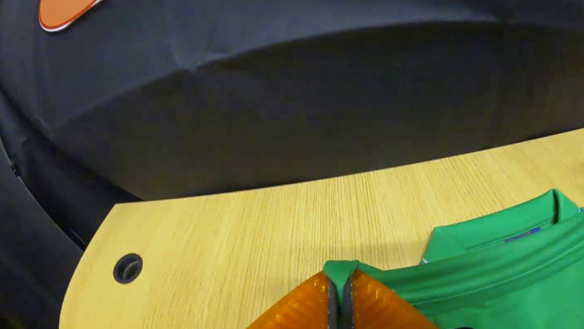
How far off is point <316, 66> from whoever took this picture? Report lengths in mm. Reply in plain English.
About 212 mm from the camera.
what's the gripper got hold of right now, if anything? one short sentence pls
It's pinching a fold of green fabric.
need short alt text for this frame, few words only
Orange gripper pinching green cloth on a wooden table
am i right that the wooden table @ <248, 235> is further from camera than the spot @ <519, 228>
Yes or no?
Yes
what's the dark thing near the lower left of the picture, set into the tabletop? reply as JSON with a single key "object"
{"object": "round cable hole"}
